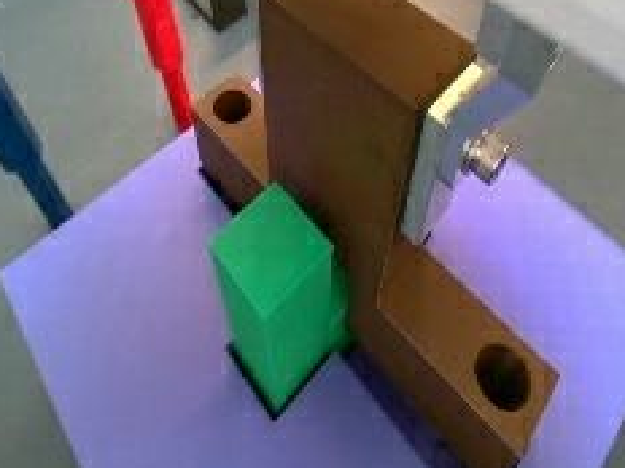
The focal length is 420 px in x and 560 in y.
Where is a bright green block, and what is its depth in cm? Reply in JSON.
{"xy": [276, 289], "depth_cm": 13.1}
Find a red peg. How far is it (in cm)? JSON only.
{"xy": [160, 28], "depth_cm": 25.8}
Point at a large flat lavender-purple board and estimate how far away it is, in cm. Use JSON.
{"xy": [133, 324], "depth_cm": 18.8}
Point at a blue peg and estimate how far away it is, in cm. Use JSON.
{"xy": [12, 135], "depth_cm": 22.6}
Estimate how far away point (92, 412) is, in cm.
17.0
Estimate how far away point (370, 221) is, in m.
0.144
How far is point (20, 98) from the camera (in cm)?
33.6
